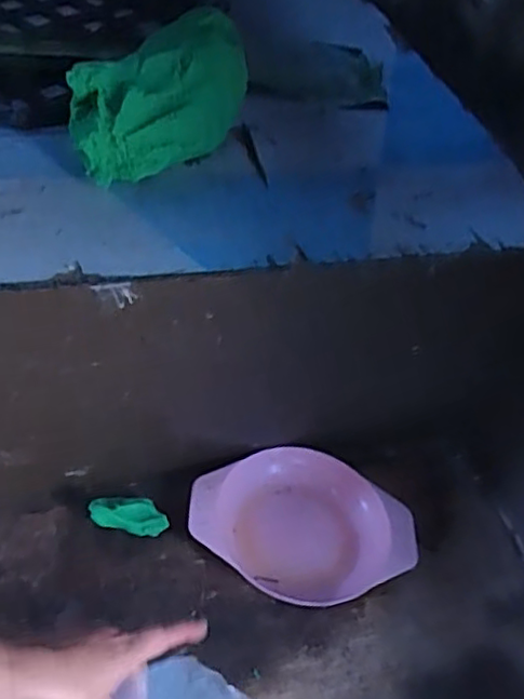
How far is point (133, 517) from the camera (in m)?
0.574
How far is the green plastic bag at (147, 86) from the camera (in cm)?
48.4
